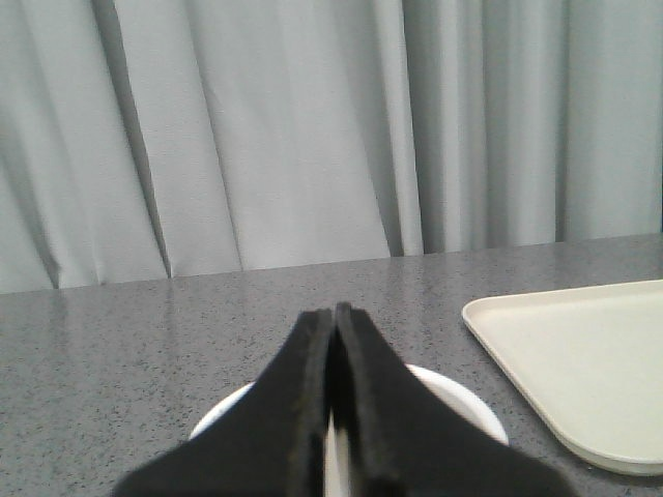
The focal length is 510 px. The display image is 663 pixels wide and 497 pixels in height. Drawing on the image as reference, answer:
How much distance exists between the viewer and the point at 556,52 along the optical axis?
0.622m

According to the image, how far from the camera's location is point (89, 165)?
23.34 inches

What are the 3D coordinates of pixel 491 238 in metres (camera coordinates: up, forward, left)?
(-0.018, 0.689, -0.215)

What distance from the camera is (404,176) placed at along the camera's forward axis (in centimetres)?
63.2

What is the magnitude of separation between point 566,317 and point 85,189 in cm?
52.6

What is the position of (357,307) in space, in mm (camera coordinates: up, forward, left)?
(-78, 486, -24)

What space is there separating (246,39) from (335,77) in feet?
0.373

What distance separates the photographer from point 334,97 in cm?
60.4

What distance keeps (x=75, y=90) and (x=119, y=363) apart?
0.330m

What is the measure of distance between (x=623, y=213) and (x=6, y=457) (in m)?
0.684

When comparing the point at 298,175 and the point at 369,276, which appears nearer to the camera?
the point at 369,276

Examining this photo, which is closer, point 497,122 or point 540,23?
point 540,23

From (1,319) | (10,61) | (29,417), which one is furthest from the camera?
(10,61)

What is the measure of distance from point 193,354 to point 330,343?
1.125ft

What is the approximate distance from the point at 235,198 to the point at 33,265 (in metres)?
0.258

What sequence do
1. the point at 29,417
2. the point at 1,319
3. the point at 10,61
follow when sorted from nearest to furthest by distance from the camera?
the point at 29,417
the point at 1,319
the point at 10,61

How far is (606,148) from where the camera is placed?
64.6 centimetres

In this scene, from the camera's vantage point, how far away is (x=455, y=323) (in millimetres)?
431

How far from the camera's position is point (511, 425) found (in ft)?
0.949

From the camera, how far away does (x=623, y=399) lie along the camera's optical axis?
11.87 inches

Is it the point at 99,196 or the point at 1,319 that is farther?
the point at 99,196

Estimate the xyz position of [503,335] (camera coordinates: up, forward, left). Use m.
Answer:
(-0.085, 0.395, -0.133)

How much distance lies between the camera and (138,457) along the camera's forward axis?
11.49 inches
